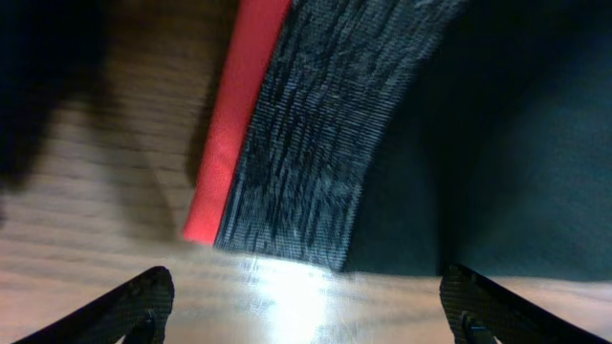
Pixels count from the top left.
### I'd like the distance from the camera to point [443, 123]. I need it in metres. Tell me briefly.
It's roughly 0.093 m from the lens.

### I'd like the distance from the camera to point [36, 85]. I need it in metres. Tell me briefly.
It's roughly 0.078 m from the lens.

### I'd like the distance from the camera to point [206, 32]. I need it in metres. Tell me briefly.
It's roughly 0.077 m from the lens.

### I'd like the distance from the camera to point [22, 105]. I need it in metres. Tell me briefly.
It's roughly 0.079 m from the lens.

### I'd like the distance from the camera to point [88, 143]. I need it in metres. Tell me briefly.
It's roughly 0.086 m from the lens.

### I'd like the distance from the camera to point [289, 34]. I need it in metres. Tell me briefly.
It's roughly 0.074 m from the lens.

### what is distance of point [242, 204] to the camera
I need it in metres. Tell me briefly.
That's 0.089 m.

